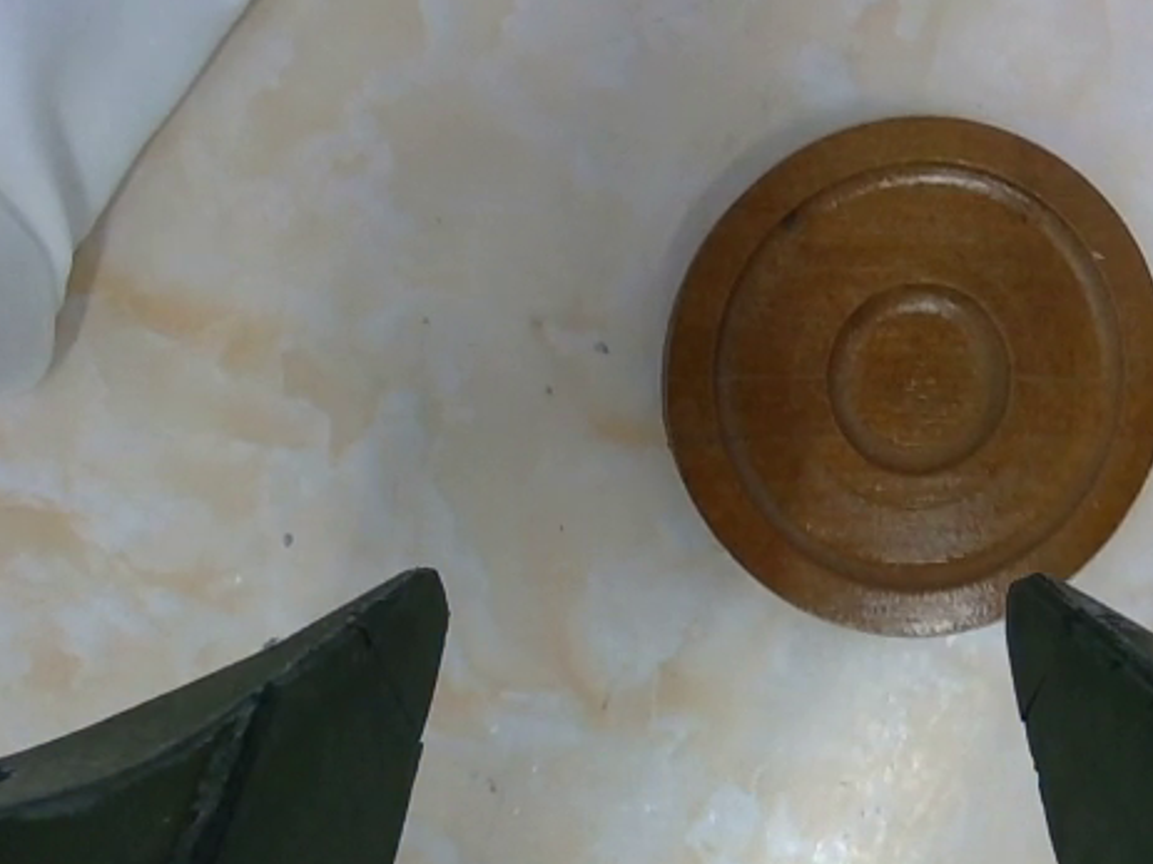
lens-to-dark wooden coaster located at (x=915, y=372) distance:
0.21 m
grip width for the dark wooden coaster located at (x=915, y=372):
0.11 m
